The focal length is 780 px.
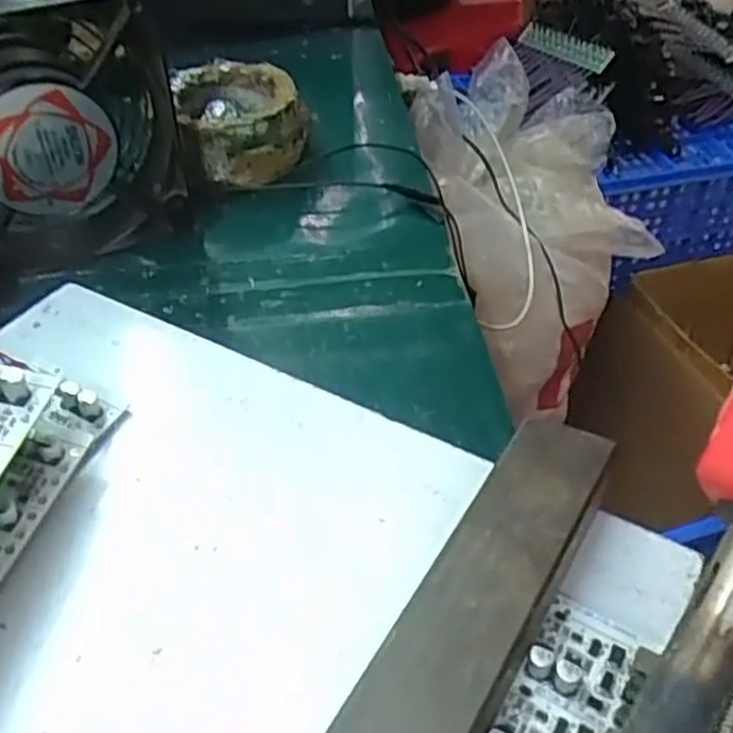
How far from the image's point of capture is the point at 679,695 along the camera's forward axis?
141 mm

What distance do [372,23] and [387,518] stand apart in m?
0.468

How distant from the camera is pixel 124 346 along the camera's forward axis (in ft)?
0.952

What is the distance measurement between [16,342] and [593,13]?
100.9 centimetres

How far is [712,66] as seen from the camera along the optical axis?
3.652ft

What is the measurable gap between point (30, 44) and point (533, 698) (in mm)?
330

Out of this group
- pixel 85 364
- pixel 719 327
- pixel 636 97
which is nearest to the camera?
pixel 85 364

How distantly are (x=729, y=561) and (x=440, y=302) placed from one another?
223 mm

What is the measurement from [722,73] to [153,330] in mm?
1093

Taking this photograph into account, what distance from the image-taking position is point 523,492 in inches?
8.72

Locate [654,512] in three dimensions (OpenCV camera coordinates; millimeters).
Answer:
(365, 185, 981)

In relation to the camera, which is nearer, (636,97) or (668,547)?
(668,547)

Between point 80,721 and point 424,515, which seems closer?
point 80,721

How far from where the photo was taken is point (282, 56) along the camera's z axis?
550mm

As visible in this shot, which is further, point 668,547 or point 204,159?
point 204,159

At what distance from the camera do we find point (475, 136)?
2.766 feet

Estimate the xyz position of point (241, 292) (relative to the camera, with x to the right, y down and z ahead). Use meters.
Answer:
(-0.059, -0.035, 0.365)

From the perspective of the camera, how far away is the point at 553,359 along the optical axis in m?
0.773

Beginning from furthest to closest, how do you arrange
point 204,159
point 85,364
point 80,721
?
point 204,159
point 85,364
point 80,721

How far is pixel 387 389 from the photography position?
1.049ft

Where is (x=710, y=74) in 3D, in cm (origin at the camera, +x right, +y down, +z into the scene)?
(49.3, -41.8, 111.3)

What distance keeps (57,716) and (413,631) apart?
0.302 ft

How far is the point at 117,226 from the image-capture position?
0.382 metres
